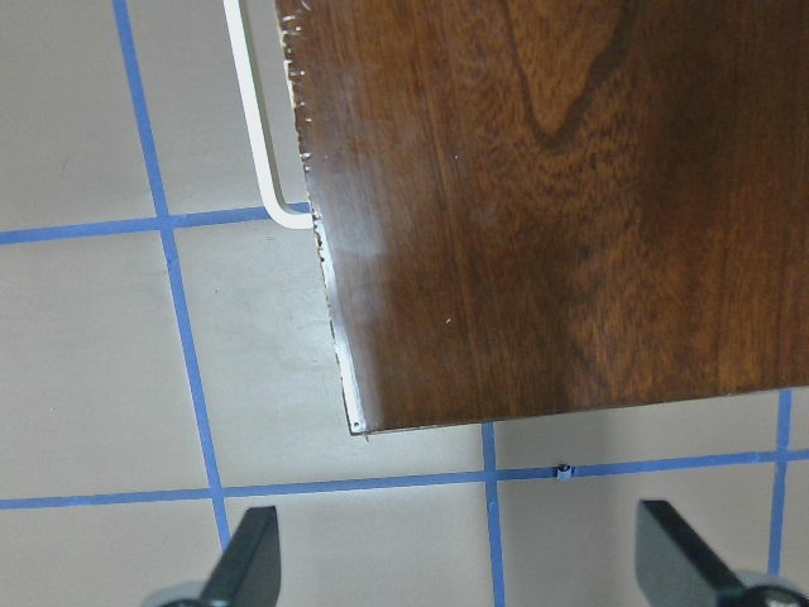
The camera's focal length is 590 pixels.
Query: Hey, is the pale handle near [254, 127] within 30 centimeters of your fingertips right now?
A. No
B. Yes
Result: B. Yes
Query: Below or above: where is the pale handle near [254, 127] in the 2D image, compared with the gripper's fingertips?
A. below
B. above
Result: B. above
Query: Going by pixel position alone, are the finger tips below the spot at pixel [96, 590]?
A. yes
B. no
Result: B. no
